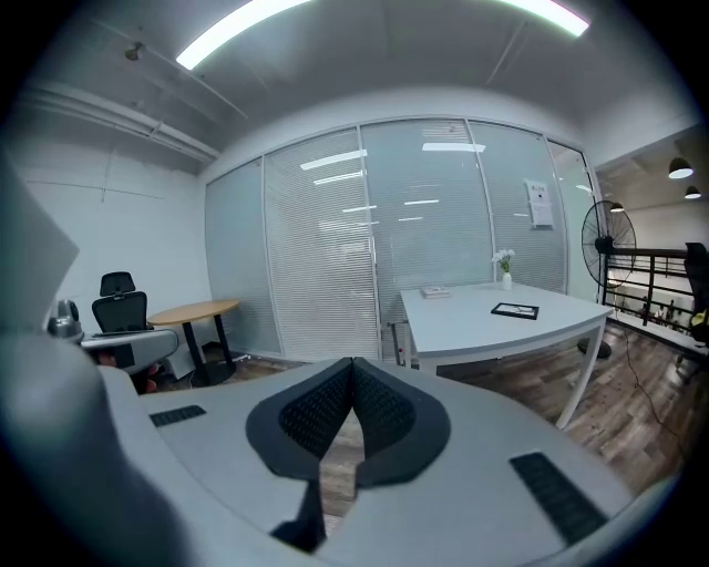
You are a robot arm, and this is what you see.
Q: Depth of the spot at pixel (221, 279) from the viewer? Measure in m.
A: 1.751 metres.
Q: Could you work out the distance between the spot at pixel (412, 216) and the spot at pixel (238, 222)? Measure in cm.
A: 183.2 centimetres.
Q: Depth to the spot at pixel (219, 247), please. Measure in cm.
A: 170.4 centimetres.
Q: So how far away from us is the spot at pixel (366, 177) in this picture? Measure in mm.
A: 1327 millimetres.
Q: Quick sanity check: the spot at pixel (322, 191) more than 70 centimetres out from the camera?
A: Yes.
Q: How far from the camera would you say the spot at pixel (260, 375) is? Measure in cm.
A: 138.3 centimetres.
